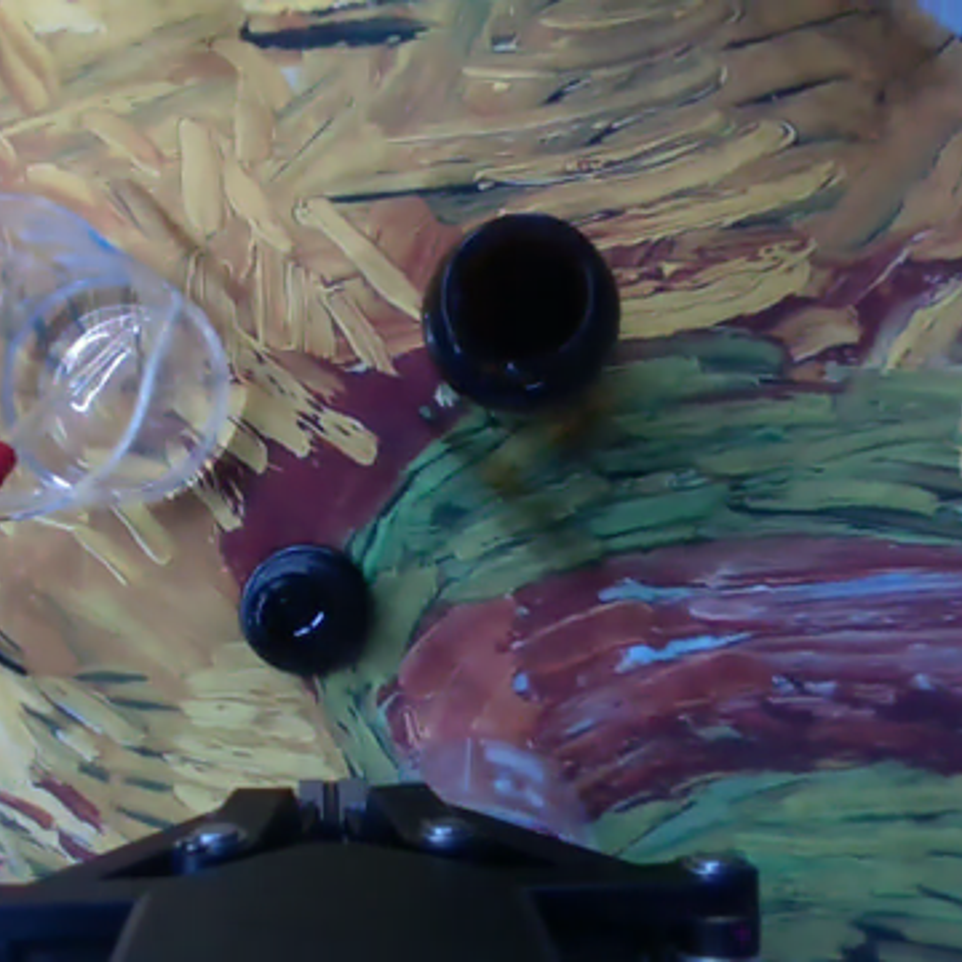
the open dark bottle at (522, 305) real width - 4.9 cm
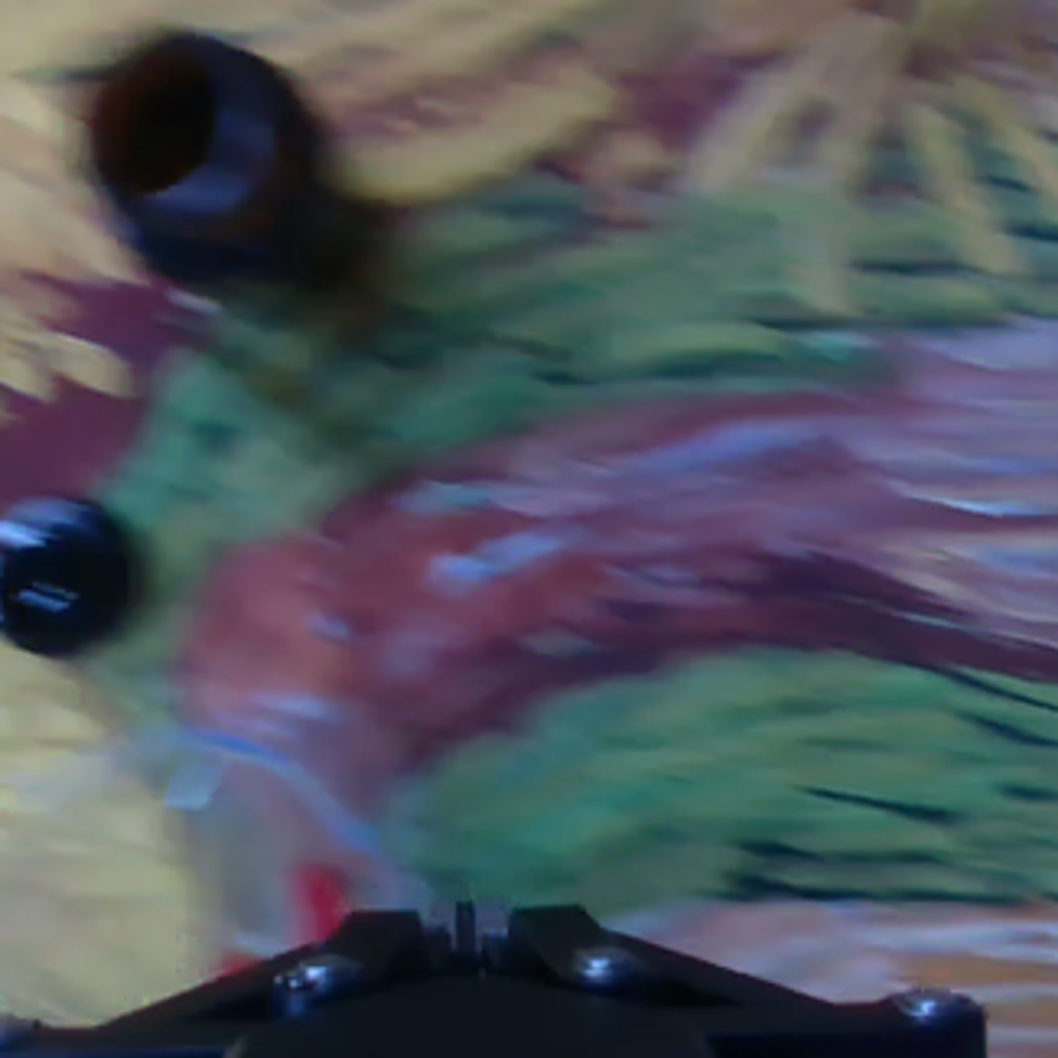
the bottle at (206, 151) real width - 5.1 cm
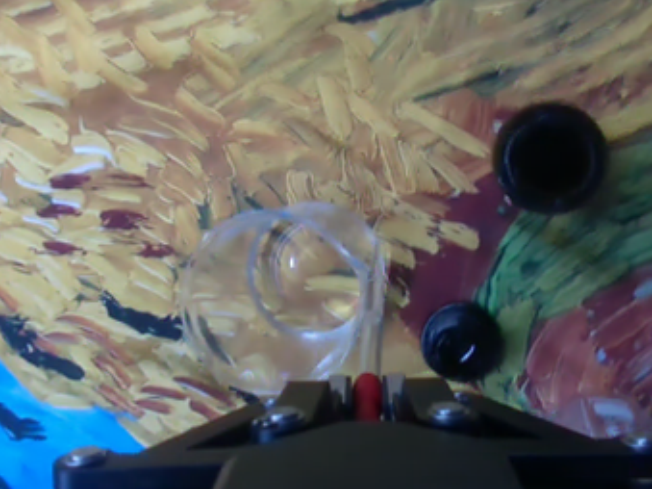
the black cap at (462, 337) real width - 4.6 cm
